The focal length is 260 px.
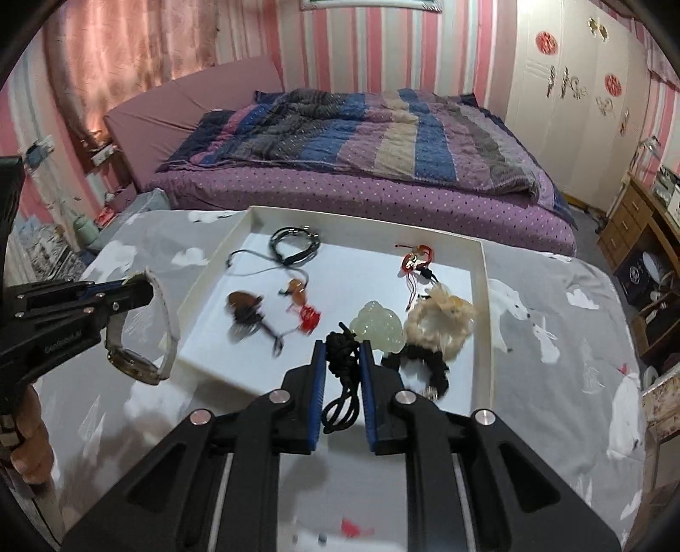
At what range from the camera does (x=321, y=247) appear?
34.6 cm

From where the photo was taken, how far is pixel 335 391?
0.751 ft

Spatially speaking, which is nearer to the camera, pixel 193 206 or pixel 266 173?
pixel 266 173

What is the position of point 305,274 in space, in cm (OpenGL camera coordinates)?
(-4.3, 0.6, -31.9)

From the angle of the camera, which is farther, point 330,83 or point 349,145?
point 330,83

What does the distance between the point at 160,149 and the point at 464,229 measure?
1.683 m

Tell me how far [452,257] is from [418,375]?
0.538 feet

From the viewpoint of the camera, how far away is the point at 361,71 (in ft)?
6.523

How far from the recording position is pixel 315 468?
18.3 centimetres

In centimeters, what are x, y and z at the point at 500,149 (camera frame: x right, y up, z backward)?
(83.9, 68.4, -106.6)

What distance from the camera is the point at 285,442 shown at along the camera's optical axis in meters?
0.060

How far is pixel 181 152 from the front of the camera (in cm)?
120.9

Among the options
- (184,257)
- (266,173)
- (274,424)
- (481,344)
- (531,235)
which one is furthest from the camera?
(266,173)

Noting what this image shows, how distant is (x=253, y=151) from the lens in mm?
1092

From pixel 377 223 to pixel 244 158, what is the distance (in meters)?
1.033

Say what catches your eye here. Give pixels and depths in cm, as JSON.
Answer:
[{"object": "watch", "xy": [140, 336], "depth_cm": 26.3}, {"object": "red knot", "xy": [419, 257], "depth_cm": 32.4}, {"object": "tray", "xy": [483, 306], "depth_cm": 25.8}, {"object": "brown pendant", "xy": [242, 304], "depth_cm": 28.0}, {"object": "pale green jade pendant", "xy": [378, 329], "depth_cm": 13.6}]

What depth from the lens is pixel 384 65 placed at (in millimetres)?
1889

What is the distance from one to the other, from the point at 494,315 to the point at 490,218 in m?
0.720
